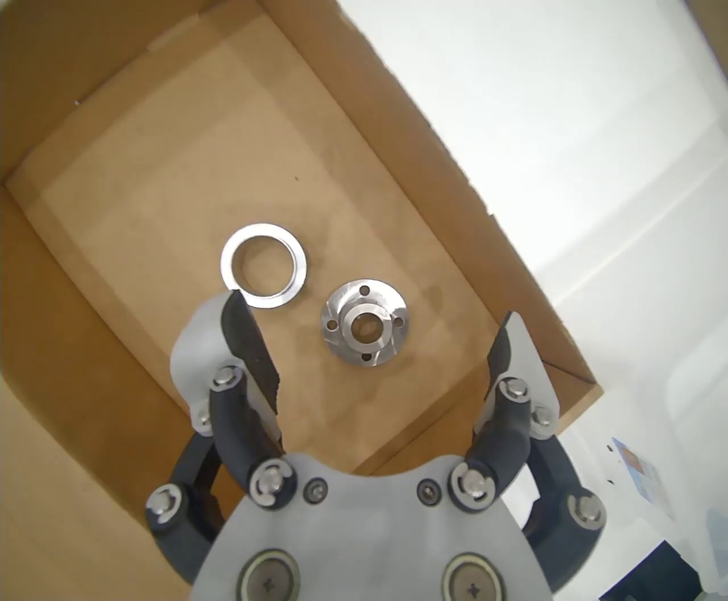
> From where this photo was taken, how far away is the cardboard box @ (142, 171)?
0.167 m
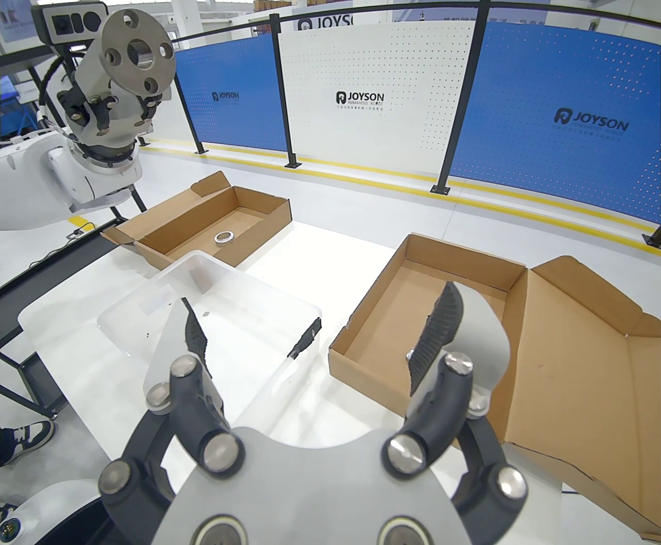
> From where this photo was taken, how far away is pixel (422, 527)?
0.045 m
